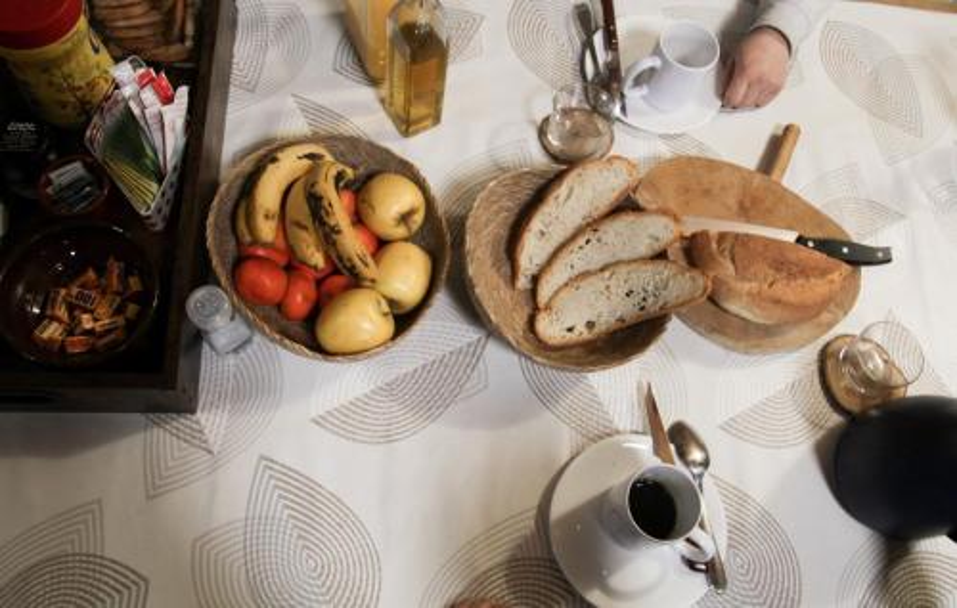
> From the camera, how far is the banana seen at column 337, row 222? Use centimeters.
approximately 78.1 centimeters
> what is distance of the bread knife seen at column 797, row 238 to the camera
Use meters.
approximately 0.893 meters
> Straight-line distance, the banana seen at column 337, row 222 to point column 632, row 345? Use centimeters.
approximately 29.5 centimeters
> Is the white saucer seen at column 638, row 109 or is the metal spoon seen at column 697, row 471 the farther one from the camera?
the white saucer
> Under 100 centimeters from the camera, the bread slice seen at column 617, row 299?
yes
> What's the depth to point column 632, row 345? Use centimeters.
approximately 84.3 centimeters
